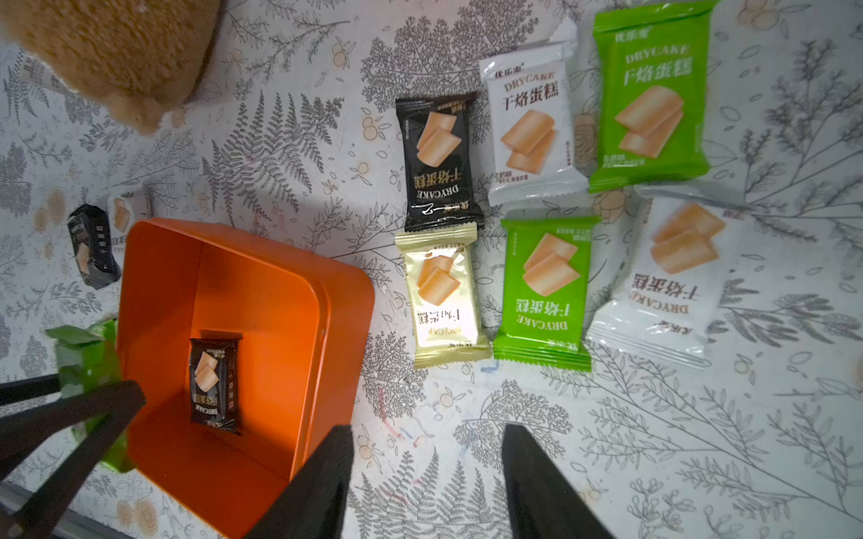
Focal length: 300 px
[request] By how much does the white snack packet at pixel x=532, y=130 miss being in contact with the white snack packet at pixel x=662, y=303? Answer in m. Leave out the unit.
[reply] 0.023
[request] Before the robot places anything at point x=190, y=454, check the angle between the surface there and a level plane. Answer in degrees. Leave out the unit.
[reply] 86
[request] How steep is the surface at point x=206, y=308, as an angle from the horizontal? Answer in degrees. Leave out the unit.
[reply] 1
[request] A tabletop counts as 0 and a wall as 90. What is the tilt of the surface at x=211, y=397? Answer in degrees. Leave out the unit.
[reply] 3
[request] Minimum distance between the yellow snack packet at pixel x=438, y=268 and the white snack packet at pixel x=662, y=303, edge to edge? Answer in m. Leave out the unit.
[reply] 0.055
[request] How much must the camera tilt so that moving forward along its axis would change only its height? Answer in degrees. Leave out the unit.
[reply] 19
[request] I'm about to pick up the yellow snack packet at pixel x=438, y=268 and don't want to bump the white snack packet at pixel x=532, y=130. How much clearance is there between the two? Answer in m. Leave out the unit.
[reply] 0.015
